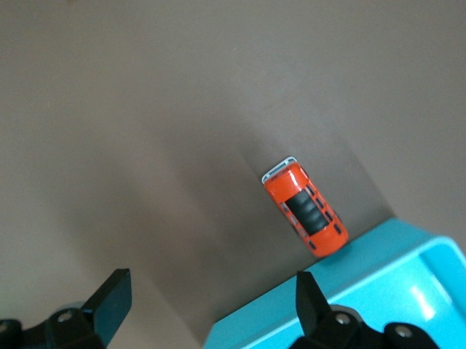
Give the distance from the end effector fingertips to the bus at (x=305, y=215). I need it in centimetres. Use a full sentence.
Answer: The distance from the fingertips to the bus at (x=305, y=215) is 17.5 cm.
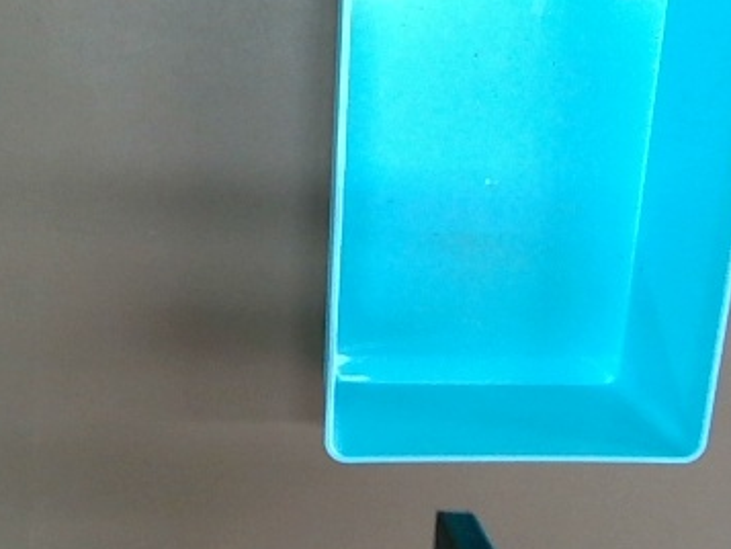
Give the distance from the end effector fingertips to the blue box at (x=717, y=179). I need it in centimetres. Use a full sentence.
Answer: The distance from the fingertips to the blue box at (x=717, y=179) is 43.1 cm.
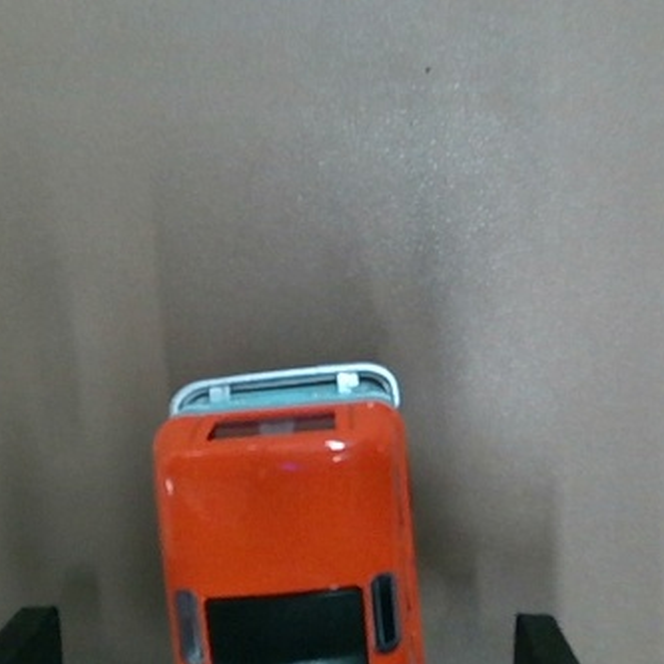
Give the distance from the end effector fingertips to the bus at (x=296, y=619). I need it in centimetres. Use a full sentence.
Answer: The distance from the fingertips to the bus at (x=296, y=619) is 3.1 cm.
